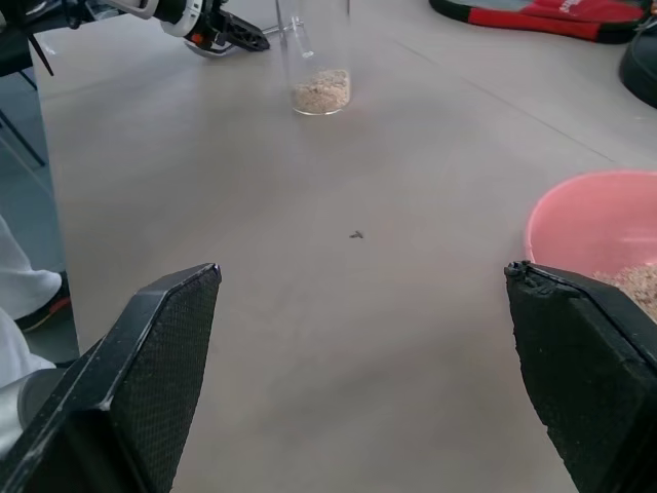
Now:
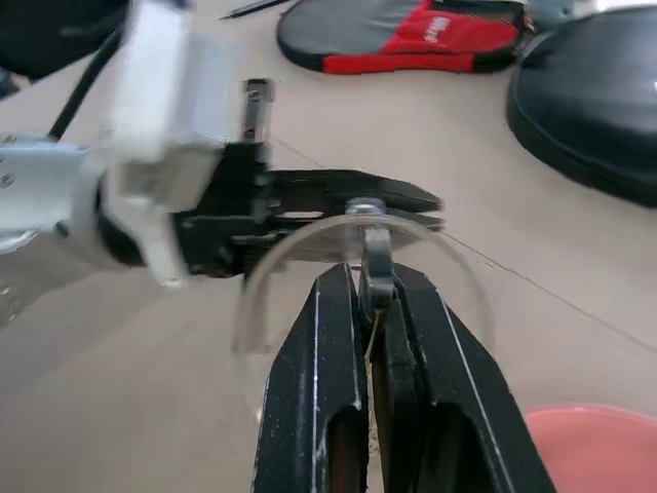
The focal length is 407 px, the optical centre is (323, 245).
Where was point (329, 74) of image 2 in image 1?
[471, 24]
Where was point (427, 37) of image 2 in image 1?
[561, 8]
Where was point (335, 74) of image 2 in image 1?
[477, 25]
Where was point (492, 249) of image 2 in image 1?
[591, 141]
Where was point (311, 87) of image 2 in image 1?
[453, 30]
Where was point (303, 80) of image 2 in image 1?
[447, 24]
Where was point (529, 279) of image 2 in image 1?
[618, 162]
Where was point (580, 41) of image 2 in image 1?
out of view
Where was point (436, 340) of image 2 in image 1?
on the gripper
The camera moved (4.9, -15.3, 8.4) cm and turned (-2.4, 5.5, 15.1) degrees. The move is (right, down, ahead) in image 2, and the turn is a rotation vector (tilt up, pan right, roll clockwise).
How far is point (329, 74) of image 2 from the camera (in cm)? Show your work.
In image 1: (471, 24)
Lens distortion: small
With the camera's turn undone = (471, 24) rotated by (2.4, -5.5, -15.1) degrees = (368, -19)
Parallax in y = -19 - 74 = -93 px
Pixels from centre = -19 - 245 = -264 px
Depth = (focal length × move down - pixels from centre × move ahead) / parallax = (407 × (-15.3) - (-264) × 8.4) / (-93) = (-6227.1 - (-2217.6)) / (-93) = -4009.5 / (-93) = 43.1 cm
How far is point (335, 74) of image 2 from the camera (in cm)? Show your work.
In image 1: (477, 25)
Lens distortion: small
With the camera's turn undone = (477, 25) rotated by (2.4, -5.5, -15.1) degrees = (373, -19)
Parallax in y = -19 - 74 = -93 px
Pixels from centre = -19 - 245 = -264 px
Depth = (focal length × move down - pixels from centre × move ahead) / parallax = (407 × (-15.3) - (-264) × 8.4) / (-93) = (-6227.1 - (-2217.6)) / (-93) = -4009.5 / (-93) = 43.1 cm
